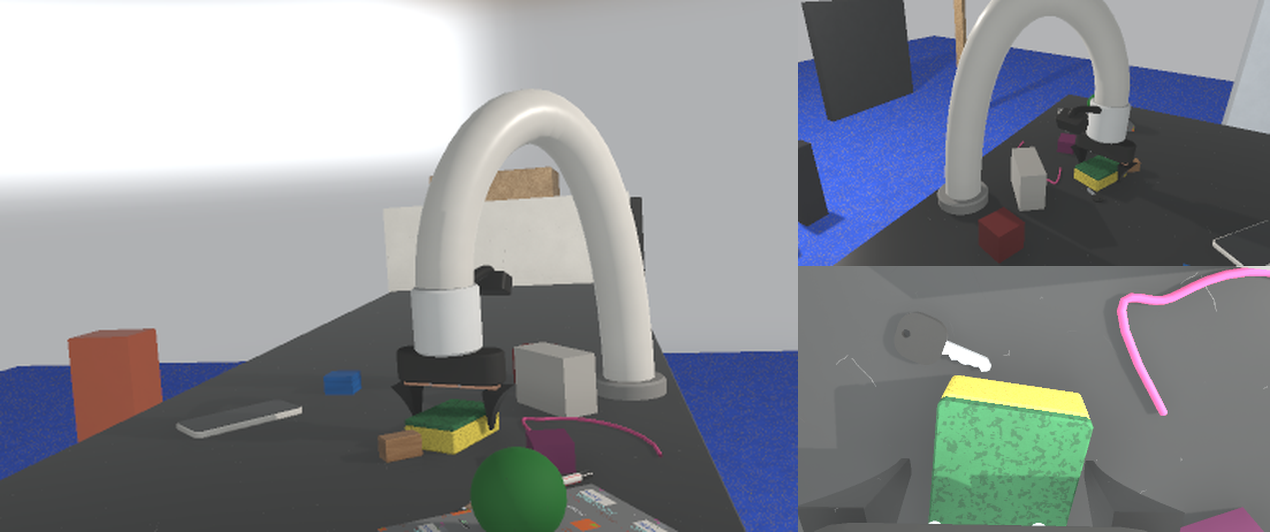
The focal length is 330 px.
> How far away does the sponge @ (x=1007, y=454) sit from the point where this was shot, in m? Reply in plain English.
The depth is 0.137 metres.
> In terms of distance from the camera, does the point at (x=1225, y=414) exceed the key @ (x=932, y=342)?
yes
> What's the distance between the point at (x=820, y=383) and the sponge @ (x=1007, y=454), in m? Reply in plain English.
0.099 metres
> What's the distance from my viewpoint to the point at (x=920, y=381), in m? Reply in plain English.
That's 0.154 metres.
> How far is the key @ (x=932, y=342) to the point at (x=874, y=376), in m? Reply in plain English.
roughly 0.036 metres
